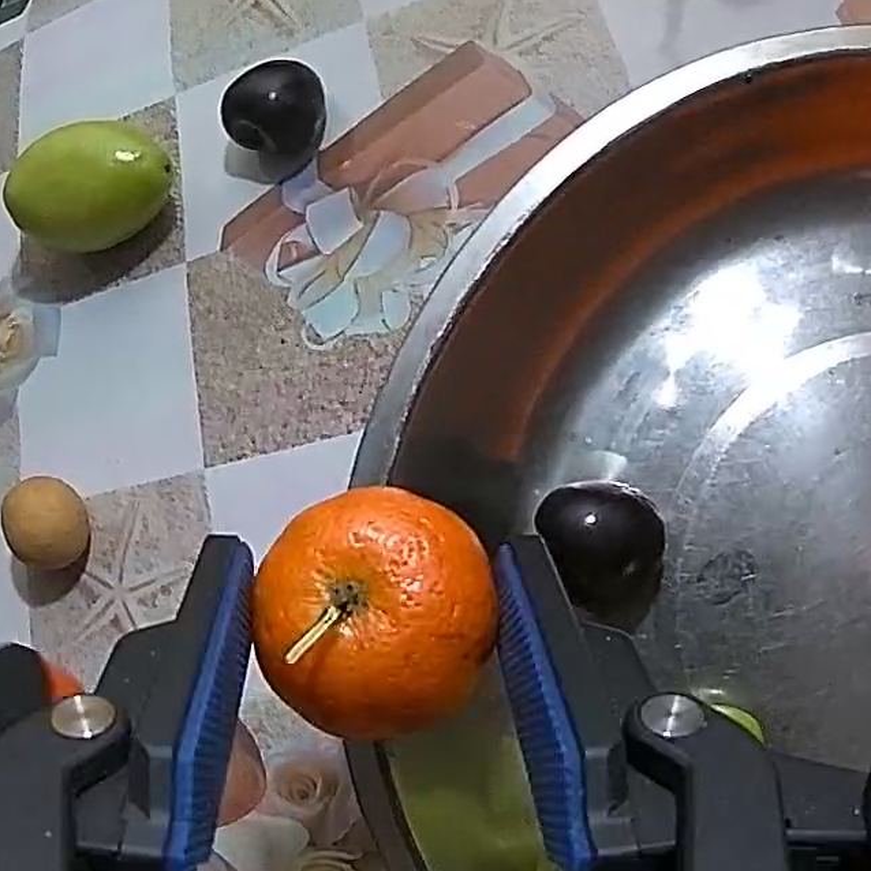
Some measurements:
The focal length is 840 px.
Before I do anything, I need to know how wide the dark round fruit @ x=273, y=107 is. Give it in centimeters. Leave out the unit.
3.0
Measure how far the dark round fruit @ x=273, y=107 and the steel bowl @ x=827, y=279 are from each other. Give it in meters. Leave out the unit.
0.150
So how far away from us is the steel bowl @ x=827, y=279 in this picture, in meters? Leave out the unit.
0.174
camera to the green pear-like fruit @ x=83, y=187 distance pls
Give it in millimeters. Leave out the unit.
225
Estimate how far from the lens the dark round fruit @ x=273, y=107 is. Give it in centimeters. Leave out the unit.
22.1
